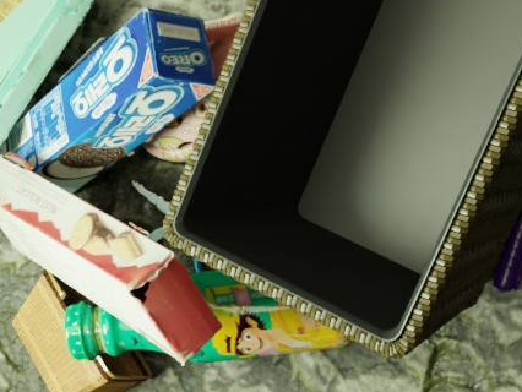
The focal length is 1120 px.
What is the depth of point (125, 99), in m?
0.843
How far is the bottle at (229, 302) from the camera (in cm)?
83.3
